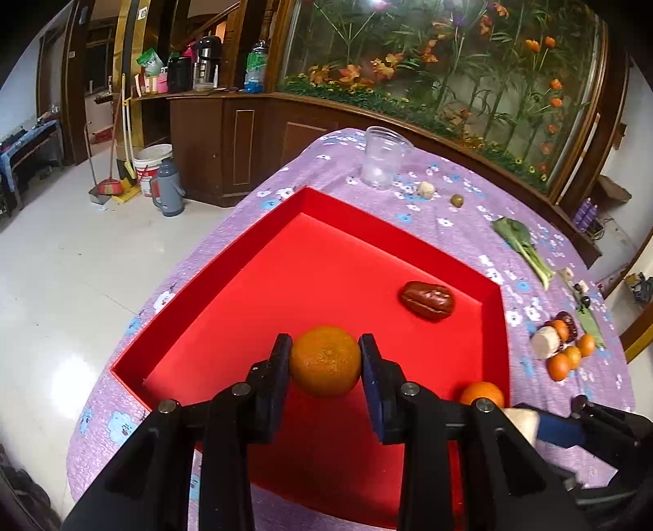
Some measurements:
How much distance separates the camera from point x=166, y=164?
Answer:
115 centimeters.
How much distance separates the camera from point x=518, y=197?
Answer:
110 centimeters.
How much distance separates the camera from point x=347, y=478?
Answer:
11 centimeters.
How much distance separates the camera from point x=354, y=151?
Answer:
46 centimeters.
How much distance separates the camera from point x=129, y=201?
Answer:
137 centimeters.
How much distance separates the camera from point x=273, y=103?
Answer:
110 centimeters.
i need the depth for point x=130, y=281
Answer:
99 centimeters.
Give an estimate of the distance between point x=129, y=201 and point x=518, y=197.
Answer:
260 centimeters.
